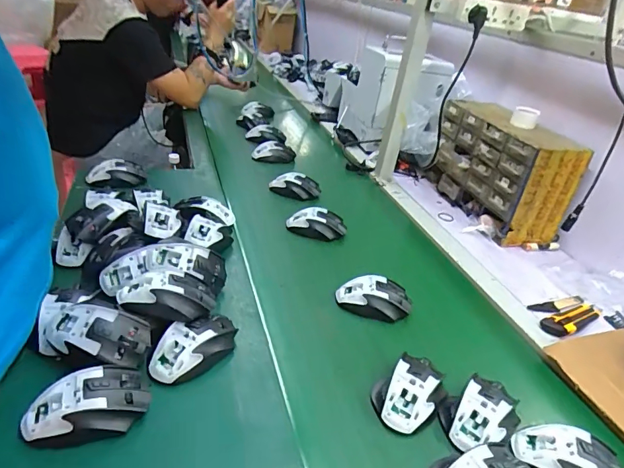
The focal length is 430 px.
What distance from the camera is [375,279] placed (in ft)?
2.301

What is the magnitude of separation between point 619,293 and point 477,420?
18.49 inches

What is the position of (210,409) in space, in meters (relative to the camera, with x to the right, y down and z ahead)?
(-0.115, 0.199, 0.493)

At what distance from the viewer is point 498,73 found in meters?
1.055

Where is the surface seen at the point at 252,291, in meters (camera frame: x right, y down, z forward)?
(-0.094, 0.091, 0.682)

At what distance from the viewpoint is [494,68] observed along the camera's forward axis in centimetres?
104.8

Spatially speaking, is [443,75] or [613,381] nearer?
[613,381]

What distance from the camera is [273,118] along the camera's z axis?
62.64 inches

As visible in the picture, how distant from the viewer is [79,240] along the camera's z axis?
680 mm

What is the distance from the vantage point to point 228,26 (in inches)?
58.65

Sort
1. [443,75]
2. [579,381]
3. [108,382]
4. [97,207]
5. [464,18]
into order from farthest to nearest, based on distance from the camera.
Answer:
[443,75] > [464,18] > [97,207] > [579,381] > [108,382]

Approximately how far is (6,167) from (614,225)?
0.965 m

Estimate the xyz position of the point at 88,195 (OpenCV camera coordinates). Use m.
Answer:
(-0.421, -0.073, 0.821)

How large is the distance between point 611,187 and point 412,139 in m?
0.451

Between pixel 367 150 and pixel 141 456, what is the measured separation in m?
1.022

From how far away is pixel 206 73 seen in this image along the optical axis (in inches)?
65.17

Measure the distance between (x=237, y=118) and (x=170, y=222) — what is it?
91.4cm

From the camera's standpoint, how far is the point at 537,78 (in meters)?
1.001

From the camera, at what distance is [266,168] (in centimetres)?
120.5

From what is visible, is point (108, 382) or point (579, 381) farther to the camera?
point (579, 381)

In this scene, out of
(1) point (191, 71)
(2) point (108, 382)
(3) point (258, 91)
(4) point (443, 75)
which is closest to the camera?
(2) point (108, 382)

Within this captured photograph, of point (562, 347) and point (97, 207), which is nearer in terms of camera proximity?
point (562, 347)

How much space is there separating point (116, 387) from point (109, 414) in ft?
0.096
